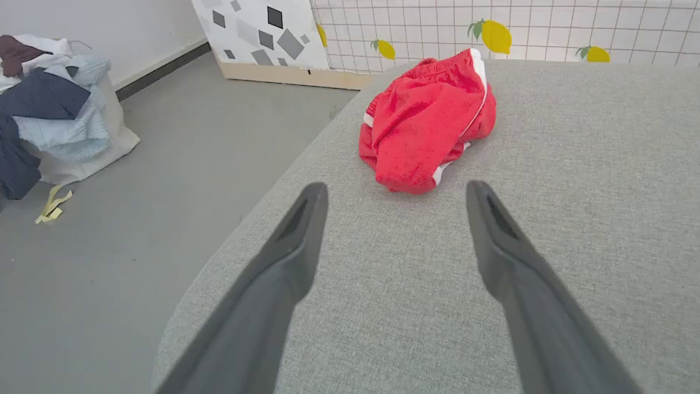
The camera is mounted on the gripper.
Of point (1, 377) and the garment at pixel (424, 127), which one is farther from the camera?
point (1, 377)

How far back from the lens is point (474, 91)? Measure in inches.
11.9

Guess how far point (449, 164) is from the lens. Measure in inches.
12.7

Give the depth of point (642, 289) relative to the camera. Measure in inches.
8.0

